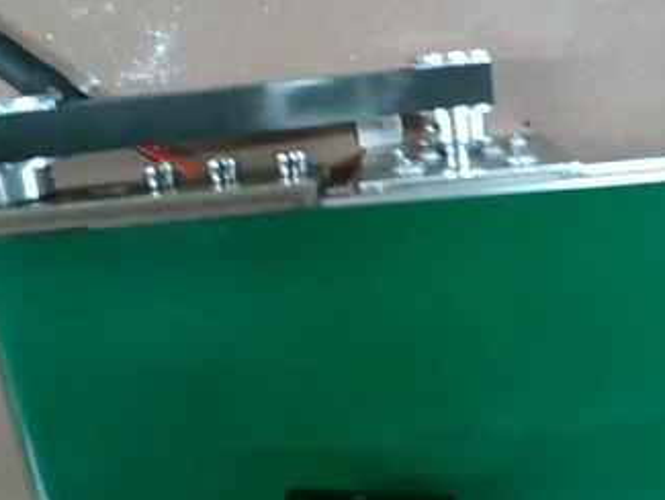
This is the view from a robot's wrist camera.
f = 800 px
the button at x=242, y=113 camera range: 178 millimeters
the point at x=522, y=179 camera range: 162 millimeters
the point at x=84, y=408 camera range: 187 millimeters
